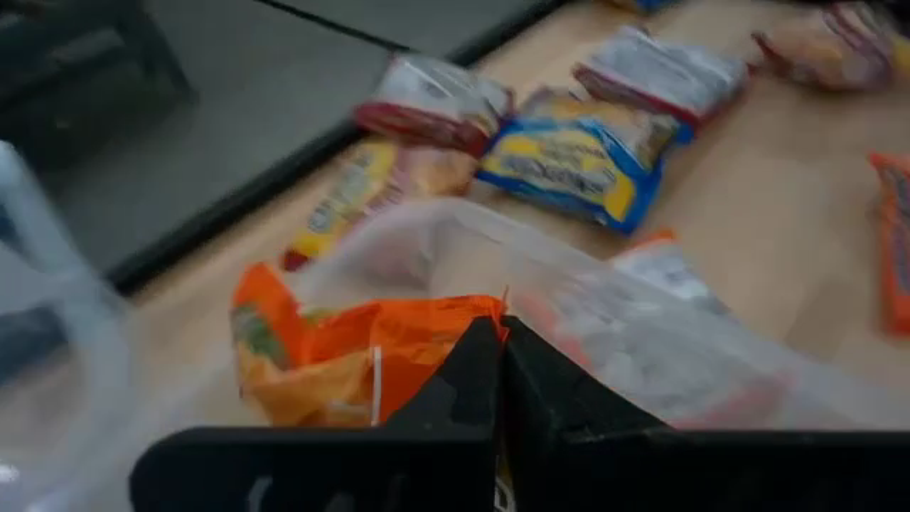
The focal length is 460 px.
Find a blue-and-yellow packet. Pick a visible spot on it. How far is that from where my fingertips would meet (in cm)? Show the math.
Where the fingertips would meet: at (500, 340), depth ≈ 11.0 cm
Blue-and-yellow packet: at (576, 154), depth ≈ 34.8 cm
Forward = object depth - fingertip depth = 34.8 - 11.0 = 23.8 cm
Right of the fingertips ≈ 7.9 cm
Down from the fingertips ≈ -9.9 cm
Total distance = sqrt(forward^2 + right^2 + down^2) = sqrt(23.8^2 + 7.9^2 + (-9.9)^2) = 27.0 cm
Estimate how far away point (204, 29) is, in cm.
310.8
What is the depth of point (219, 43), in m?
2.919
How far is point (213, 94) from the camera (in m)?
2.482
